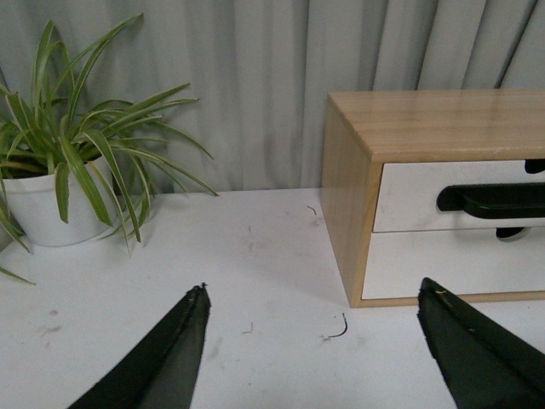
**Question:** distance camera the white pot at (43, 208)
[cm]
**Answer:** 47.5 centimetres.

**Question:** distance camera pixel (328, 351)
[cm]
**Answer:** 36.6 centimetres.

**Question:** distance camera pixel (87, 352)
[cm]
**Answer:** 37.1 centimetres.

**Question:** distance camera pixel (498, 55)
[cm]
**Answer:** 52.5 centimetres.

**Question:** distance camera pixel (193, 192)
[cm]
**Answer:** 67.5 centimetres.

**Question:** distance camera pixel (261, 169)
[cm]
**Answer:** 65.7 centimetres.

